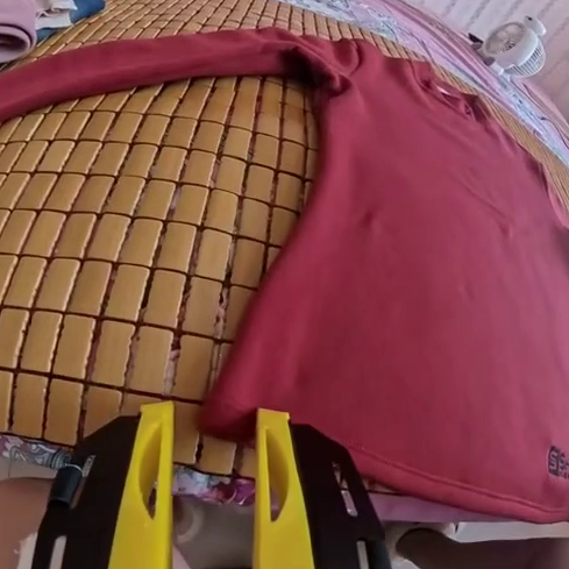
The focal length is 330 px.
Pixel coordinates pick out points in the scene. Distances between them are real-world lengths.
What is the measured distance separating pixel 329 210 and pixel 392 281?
67mm

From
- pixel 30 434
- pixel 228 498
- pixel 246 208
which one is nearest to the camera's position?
pixel 30 434

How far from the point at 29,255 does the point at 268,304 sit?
0.507 feet

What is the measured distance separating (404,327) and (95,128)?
27.8 centimetres

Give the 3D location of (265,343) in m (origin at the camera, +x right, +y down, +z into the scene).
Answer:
(-0.010, 0.033, 0.183)

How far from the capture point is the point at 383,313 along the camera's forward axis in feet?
0.73

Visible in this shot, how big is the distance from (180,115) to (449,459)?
1.087 feet

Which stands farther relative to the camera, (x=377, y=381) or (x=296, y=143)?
(x=296, y=143)

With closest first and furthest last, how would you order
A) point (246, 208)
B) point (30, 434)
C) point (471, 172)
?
point (30, 434), point (246, 208), point (471, 172)

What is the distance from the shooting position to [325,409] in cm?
17.9

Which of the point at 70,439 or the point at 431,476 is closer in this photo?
the point at 70,439

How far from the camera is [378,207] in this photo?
0.27 m

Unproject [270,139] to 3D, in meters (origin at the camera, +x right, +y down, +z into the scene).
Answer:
(-0.007, -0.124, 0.275)

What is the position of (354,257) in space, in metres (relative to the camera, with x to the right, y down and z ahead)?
(0.049, -0.020, 0.237)

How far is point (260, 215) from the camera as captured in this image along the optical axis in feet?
0.76

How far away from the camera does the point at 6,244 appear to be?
17.0 centimetres

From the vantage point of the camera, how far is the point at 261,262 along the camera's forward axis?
0.703 feet

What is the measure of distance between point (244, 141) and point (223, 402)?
20.7 centimetres

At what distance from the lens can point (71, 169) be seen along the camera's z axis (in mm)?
211

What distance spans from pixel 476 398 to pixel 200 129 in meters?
0.29

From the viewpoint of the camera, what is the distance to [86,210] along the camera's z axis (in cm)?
19.8

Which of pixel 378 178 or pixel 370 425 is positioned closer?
pixel 370 425

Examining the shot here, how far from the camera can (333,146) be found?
0.28 metres
